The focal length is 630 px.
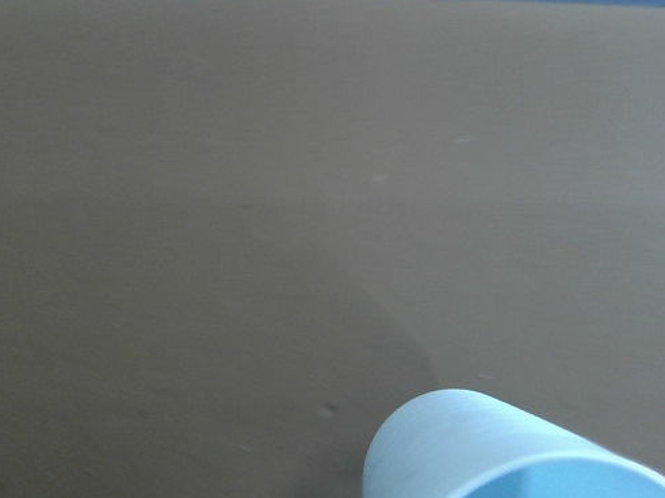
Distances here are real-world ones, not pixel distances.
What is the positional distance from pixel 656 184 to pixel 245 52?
0.164m

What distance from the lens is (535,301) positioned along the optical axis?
240mm

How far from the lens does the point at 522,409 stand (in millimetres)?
241

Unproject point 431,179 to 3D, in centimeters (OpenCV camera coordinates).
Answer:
(3.7, -2.6, 23.6)

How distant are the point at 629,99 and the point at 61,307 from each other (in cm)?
22.6

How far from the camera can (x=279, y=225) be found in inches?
9.20

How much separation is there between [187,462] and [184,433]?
0.011m

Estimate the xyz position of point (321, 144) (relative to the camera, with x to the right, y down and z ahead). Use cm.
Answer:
(-0.4, -3.9, 23.4)

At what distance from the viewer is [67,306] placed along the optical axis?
230 mm

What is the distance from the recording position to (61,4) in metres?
0.226

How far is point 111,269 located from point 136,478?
0.253 feet

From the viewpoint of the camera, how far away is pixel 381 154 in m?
0.235

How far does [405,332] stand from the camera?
23.8cm

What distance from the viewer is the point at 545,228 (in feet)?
0.785

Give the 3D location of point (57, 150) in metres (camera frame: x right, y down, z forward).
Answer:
(-0.100, -0.036, 0.228)

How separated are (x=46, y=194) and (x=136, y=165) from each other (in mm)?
34

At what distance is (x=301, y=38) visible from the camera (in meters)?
0.232

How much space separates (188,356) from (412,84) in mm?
131
